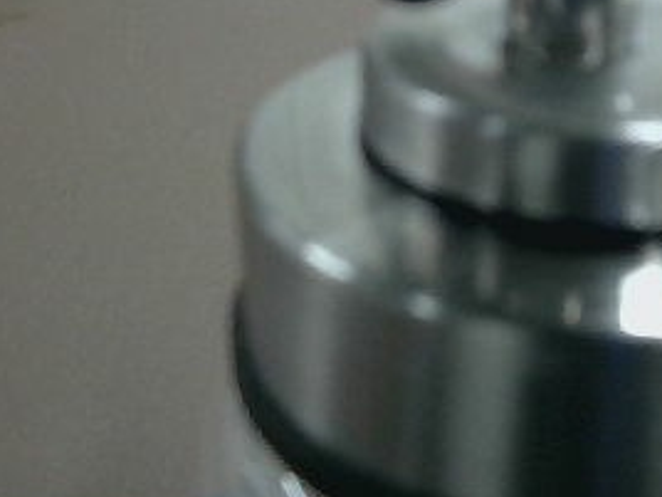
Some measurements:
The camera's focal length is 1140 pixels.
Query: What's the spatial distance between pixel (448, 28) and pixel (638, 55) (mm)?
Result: 39 millimeters
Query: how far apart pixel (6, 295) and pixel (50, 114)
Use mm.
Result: 85 millimeters
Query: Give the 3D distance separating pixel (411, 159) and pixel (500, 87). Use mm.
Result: 21 millimeters
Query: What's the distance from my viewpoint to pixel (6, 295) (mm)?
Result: 331 millimeters
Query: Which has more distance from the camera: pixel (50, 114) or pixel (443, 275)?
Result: Pixel (50, 114)
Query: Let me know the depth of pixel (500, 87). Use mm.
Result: 207 millimeters
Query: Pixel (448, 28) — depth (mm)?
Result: 232 millimeters
